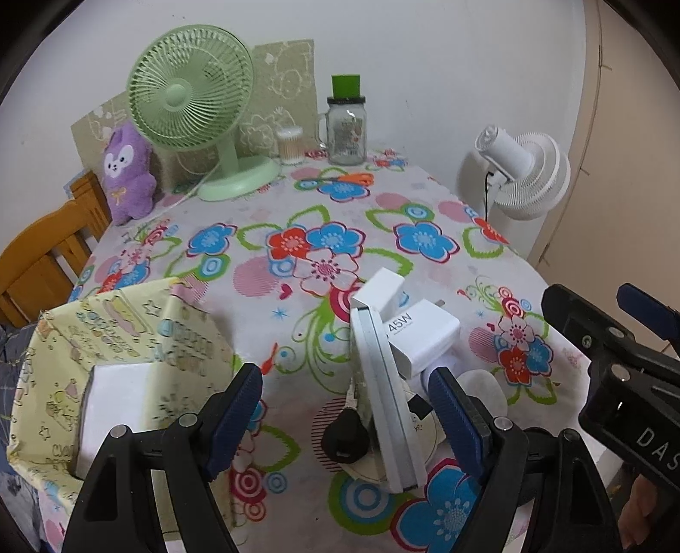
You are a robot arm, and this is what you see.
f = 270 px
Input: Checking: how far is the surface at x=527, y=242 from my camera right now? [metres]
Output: 1.101 metres
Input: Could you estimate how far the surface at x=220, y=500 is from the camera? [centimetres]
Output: 10.9 centimetres
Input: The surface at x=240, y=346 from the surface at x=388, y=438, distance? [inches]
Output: 6.2 inches
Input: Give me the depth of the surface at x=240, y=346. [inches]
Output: 8.7 inches
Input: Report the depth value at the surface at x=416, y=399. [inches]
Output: 6.8 inches
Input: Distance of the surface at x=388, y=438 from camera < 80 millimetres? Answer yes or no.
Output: No
